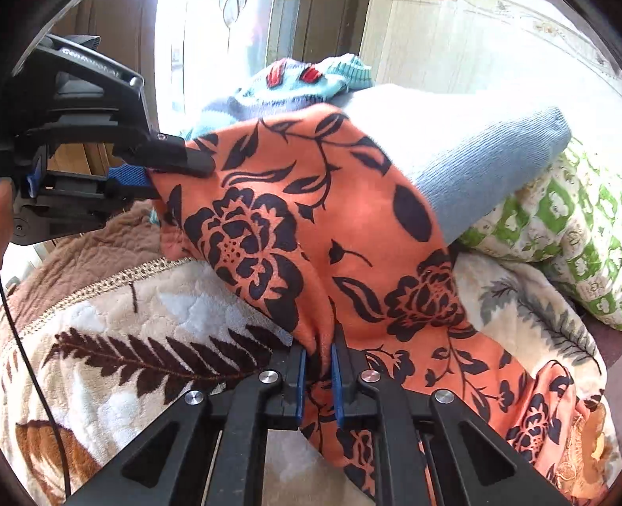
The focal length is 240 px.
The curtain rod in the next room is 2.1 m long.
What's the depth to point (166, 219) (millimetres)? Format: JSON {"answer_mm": 133}
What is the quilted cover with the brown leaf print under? The orange floral cloth
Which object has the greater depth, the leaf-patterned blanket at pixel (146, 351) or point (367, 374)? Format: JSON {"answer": "leaf-patterned blanket at pixel (146, 351)"}
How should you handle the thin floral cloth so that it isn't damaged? Grip it gently and lift it slowly so that the fabric doesn't snag or tear.
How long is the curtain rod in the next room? The curtain rod in the next room is 2.1 m long.
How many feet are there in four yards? 12 feet
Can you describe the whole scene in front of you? Black gripper fingers with blue edges are in front of a pile of fabrics, with an orange cloth with a dark floral pattern in the middle. Around it are a light blue cloth, a green and white patterned fabric and a quilted cover with brown leaves. Another black gripper reaches in from the left, and there is bright light at the top of the view.
